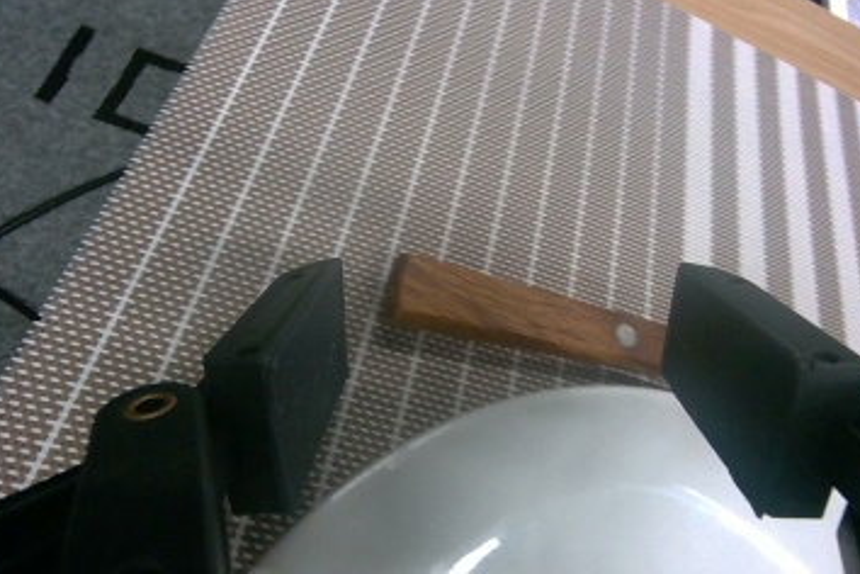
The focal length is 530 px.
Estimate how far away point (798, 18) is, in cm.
24.8
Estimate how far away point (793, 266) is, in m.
0.183
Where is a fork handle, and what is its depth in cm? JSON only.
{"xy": [516, 319], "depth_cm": 12.4}
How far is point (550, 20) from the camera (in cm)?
18.8
